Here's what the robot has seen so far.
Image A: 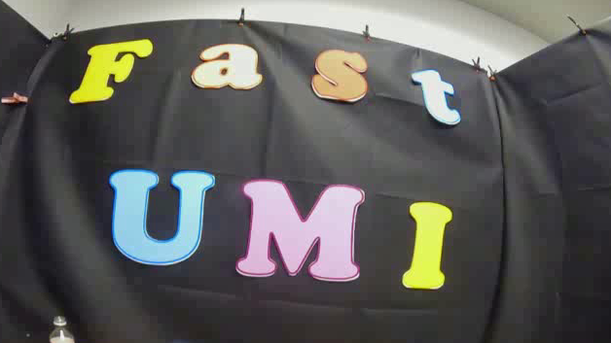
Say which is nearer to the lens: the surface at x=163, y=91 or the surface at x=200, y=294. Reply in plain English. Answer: The surface at x=200, y=294 is closest.
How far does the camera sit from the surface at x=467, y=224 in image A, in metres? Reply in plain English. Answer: 0.992 metres, roughly.
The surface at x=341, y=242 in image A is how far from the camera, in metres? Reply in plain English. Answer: The depth is 0.900 metres.
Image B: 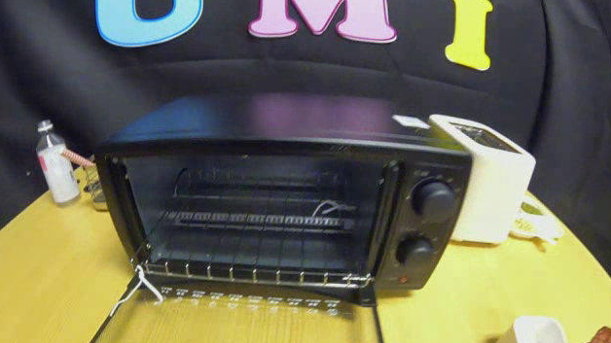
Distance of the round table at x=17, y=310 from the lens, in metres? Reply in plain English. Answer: The round table at x=17, y=310 sits about 0.244 metres away.
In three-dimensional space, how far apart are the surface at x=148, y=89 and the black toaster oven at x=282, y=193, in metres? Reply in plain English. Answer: Looks like 0.502 metres.
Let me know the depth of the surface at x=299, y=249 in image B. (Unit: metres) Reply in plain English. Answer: I'd estimate 0.360 metres.
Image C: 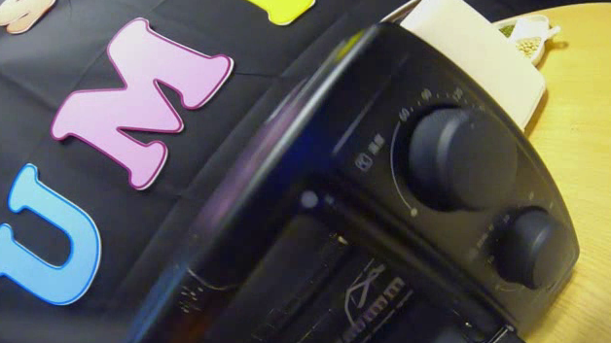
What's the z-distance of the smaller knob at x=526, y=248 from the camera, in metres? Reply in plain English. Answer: 0.104 metres or so.
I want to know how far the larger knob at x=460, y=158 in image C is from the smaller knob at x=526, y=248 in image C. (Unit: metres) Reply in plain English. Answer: About 0.059 metres.
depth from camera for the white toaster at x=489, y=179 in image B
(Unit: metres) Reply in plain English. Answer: 0.385 metres from the camera.
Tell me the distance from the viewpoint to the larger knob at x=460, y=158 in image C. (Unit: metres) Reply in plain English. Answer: About 0.091 metres.
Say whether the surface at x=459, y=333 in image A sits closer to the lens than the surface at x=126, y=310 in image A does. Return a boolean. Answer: False
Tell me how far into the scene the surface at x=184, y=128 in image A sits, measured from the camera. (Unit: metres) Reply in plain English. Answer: 0.945 metres.
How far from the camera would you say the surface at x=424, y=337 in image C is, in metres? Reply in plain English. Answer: I'd estimate 0.178 metres.
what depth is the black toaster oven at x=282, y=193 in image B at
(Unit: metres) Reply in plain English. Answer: Roughly 0.452 metres from the viewpoint.
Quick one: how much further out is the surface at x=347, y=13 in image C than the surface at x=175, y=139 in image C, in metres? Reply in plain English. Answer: Just about 0.102 metres.
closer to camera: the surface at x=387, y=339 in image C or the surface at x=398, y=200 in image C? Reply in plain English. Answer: The surface at x=398, y=200 in image C is closer.
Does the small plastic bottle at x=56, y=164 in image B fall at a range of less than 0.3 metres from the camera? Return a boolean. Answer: False
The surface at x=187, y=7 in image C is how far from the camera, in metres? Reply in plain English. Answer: The camera is 0.634 metres from the surface at x=187, y=7 in image C.
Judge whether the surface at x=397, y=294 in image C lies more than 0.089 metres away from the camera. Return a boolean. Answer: True
